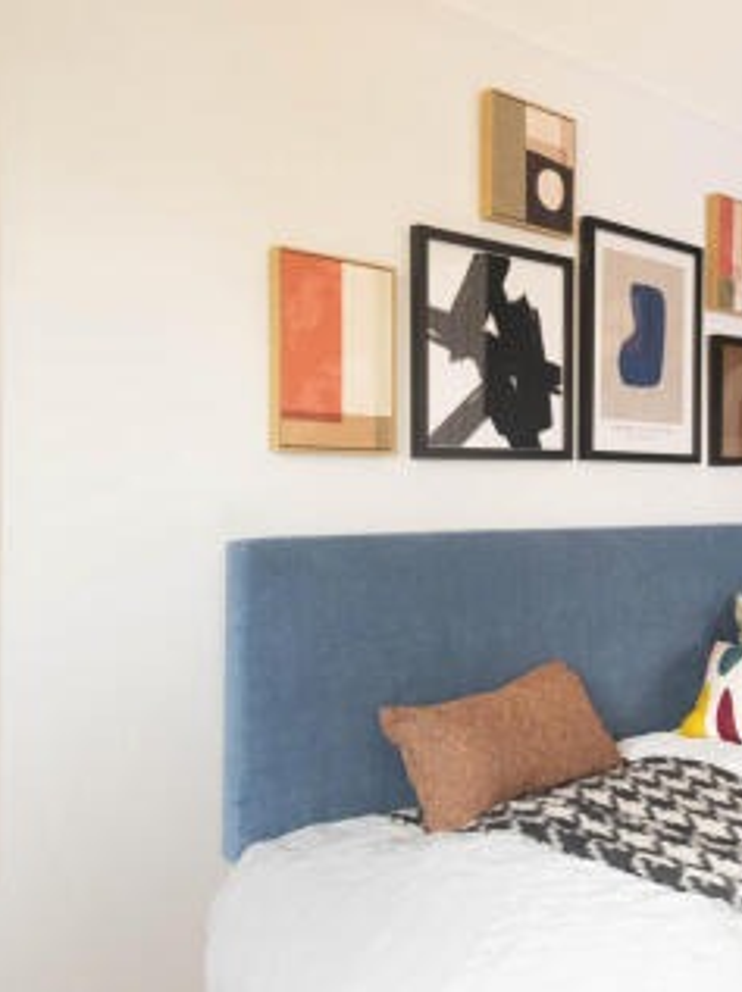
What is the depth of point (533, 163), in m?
1.913
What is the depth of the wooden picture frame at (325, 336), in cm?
162.5
